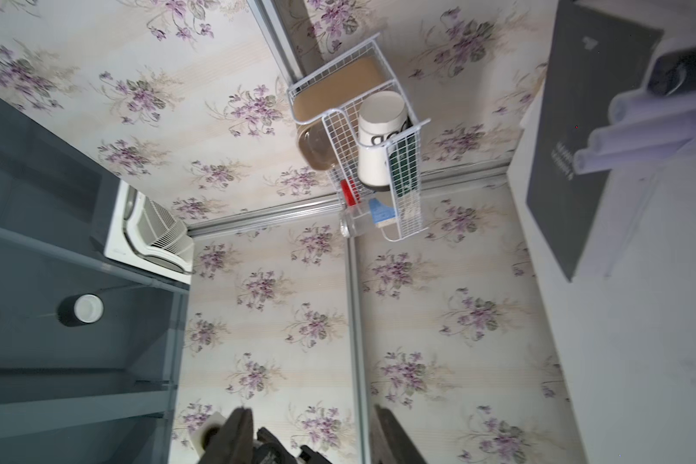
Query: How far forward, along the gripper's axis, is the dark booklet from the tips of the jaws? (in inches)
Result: About 10.6 in
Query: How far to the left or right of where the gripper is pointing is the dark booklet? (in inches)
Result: Right by 10.9 in
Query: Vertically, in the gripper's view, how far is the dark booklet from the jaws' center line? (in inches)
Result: Up by 5.2 in
